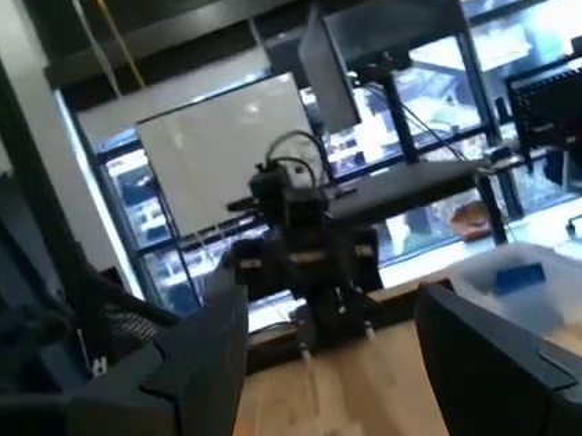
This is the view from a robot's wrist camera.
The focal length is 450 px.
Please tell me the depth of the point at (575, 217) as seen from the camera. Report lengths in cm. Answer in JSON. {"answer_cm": 317.5}
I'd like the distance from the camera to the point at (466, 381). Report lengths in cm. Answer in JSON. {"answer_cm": 8.0}
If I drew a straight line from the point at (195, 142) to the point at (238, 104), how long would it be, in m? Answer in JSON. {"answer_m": 0.429}
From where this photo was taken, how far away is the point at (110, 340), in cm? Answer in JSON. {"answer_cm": 72.2}
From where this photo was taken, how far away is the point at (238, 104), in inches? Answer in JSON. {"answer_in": 133.1}
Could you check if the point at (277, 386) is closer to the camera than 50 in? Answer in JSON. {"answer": true}
